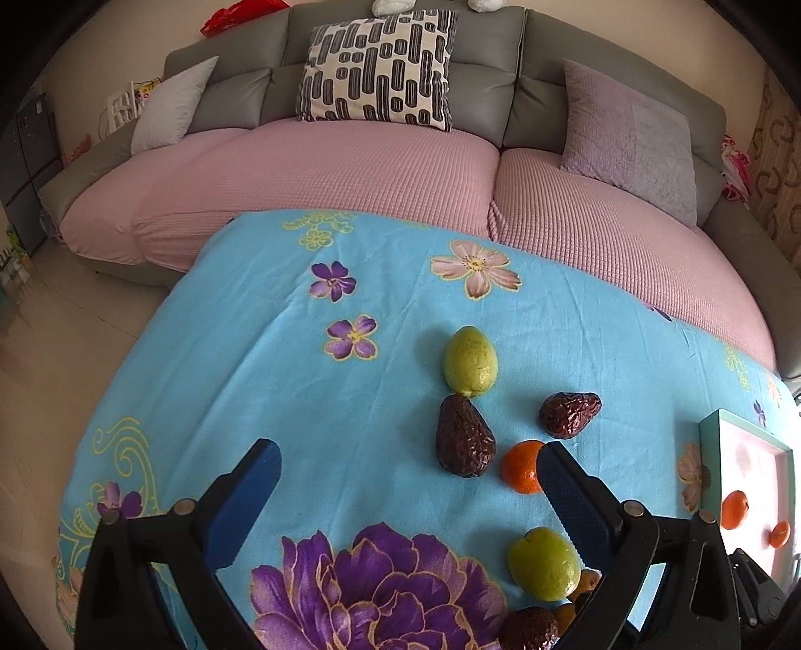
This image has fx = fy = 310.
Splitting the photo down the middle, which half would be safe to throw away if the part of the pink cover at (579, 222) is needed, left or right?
Left.
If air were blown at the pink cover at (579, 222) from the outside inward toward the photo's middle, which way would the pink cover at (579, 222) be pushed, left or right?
Left.
